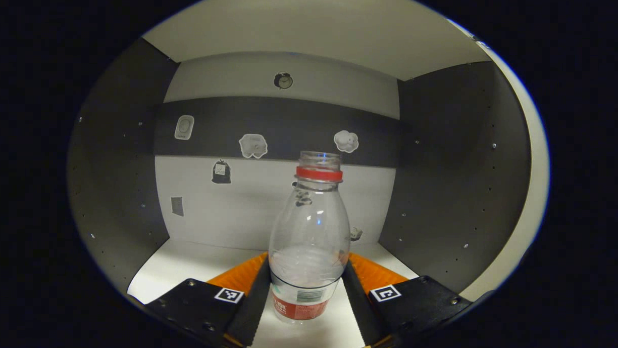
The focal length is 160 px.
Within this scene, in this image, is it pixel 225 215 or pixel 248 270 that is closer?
pixel 248 270

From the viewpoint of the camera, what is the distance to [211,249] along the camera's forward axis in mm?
278

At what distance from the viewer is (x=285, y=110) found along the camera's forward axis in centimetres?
26.4

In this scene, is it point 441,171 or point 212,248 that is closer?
point 441,171

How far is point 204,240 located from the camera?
28.4cm

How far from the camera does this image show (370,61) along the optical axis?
0.772 ft

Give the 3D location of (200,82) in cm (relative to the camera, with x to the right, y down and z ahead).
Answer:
(-21.1, -20.4, 21.3)

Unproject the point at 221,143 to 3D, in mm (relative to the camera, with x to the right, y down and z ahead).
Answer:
(-156, -61, 253)

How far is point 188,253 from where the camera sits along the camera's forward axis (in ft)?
0.766

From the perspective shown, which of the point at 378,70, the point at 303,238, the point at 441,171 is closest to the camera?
the point at 303,238

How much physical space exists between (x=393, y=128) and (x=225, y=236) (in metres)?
0.458

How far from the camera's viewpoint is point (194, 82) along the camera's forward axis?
0.686 feet

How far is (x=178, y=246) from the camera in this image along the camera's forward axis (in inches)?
9.65

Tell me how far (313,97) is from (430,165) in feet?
0.847

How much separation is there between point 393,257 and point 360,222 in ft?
0.432

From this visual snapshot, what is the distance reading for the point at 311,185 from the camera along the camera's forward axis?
0.096 metres

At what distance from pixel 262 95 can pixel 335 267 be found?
0.298m

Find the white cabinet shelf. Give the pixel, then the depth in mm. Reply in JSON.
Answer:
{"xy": [186, 263], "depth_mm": 200}
